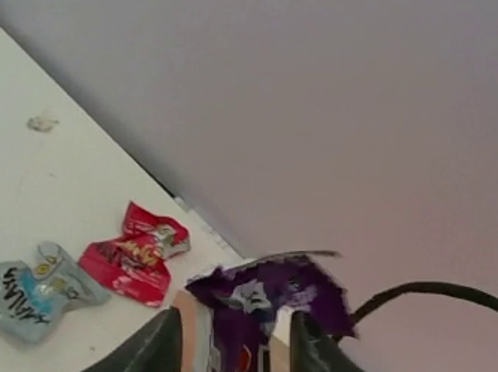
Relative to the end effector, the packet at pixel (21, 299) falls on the left.
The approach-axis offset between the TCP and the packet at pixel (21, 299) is 8 inches.
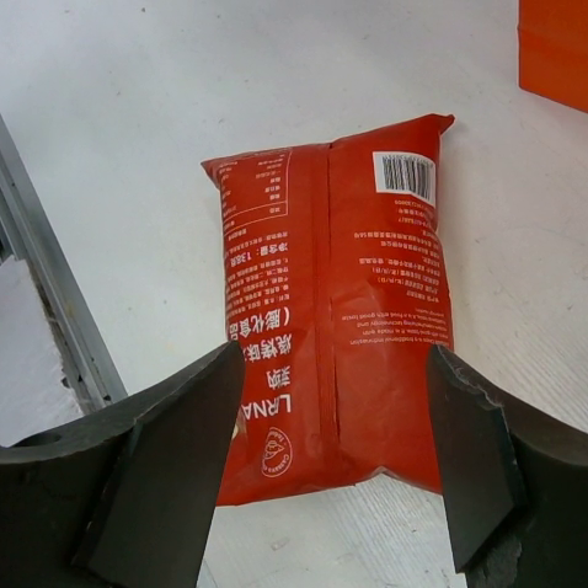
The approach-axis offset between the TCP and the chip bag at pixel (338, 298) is 3 inches.
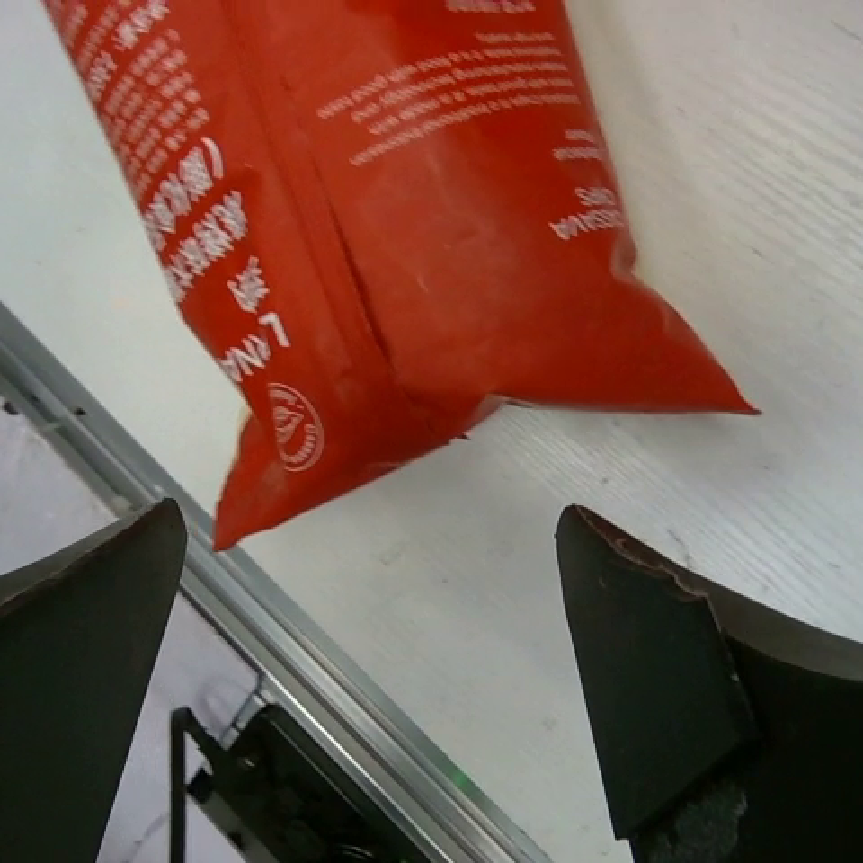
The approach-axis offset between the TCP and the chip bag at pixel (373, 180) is 3 inches.
